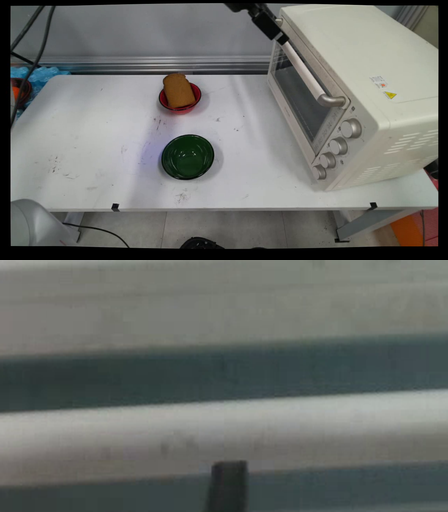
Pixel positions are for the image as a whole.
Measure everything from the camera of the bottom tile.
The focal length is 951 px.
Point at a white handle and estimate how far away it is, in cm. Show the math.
Position in the image: (300, 421)
Edges: (297, 399), (301, 466)
Size in pixels = √((301 − 297)² + (466 − 399)²) = 67 px
Physical size ≈ 2.1 cm
Distance = focal length × physical size ÷ size in pixels = 951 × 2.1 ÷ 67 = 29.8 cm
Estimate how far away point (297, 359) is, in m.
0.352
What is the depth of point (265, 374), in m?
0.359
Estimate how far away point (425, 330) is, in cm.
32.4
